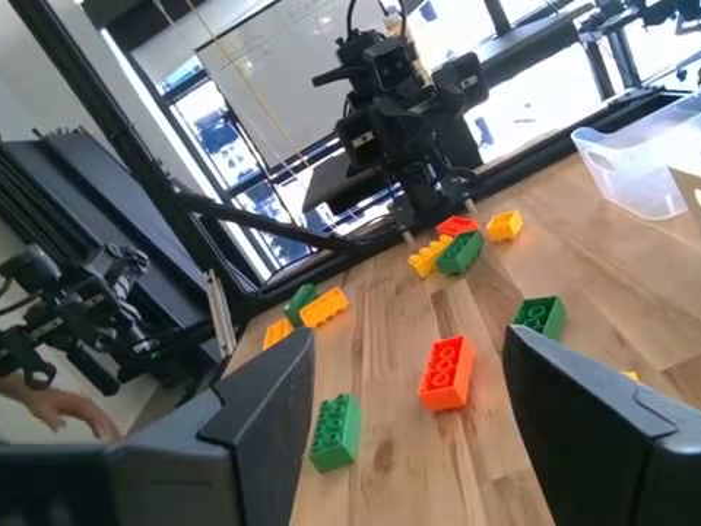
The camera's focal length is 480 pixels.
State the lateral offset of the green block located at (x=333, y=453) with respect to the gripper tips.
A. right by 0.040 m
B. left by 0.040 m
B.
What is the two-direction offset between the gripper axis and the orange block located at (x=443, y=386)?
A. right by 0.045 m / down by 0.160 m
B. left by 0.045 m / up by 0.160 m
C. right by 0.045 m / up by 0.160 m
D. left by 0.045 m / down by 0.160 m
A.
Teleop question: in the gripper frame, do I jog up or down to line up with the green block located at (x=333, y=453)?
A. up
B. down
B.
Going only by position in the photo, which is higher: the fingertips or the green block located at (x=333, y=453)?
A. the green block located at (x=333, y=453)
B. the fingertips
B.
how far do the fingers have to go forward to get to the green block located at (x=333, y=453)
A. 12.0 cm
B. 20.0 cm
B.
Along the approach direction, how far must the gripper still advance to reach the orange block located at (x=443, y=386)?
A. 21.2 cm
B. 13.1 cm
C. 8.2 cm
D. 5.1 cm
A.
